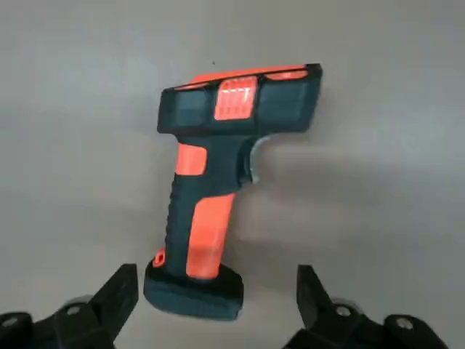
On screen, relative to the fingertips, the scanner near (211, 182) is higher.
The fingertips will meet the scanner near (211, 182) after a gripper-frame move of 0.6 cm left, 4.5 cm up and 2.7 cm forward.
